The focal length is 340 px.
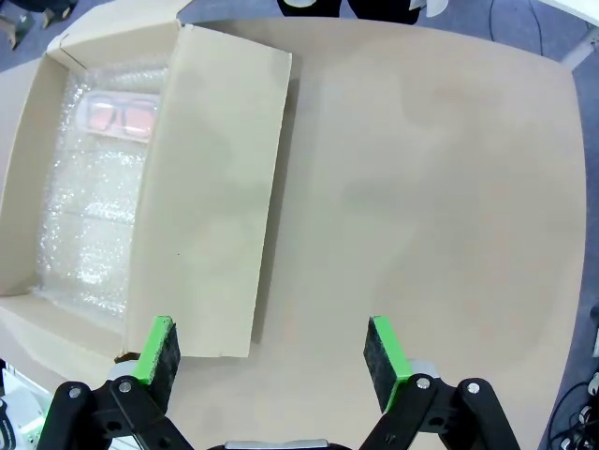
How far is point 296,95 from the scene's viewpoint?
1.229 ft

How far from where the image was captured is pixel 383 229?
347mm

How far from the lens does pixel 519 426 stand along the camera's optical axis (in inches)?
11.68

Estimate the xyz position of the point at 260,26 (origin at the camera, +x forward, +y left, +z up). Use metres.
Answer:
(0.393, 0.052, 0.271)

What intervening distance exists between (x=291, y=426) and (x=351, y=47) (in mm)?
452

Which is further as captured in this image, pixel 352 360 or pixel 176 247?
pixel 352 360

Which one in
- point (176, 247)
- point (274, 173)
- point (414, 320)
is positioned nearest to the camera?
point (176, 247)

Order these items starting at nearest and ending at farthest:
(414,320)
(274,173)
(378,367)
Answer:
(378,367) → (414,320) → (274,173)

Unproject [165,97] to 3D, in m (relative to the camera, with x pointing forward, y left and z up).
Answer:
(0.295, 0.131, 0.131)

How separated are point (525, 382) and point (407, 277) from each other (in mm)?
197

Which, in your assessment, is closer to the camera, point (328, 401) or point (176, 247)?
point (176, 247)

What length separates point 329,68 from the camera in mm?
371

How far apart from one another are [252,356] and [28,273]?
1.163 ft

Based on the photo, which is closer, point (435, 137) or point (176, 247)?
point (176, 247)

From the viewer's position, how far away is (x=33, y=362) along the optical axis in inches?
16.61

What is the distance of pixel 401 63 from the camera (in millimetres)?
359

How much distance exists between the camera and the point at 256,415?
35.3 cm

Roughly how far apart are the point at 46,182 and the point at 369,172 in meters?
0.456

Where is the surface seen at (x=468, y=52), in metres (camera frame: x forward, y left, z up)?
(0.347, -0.210, 0.224)

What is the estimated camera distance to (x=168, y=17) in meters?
0.301

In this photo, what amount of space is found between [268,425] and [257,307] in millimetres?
143

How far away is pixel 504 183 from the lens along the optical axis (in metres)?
0.329

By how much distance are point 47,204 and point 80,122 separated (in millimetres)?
135
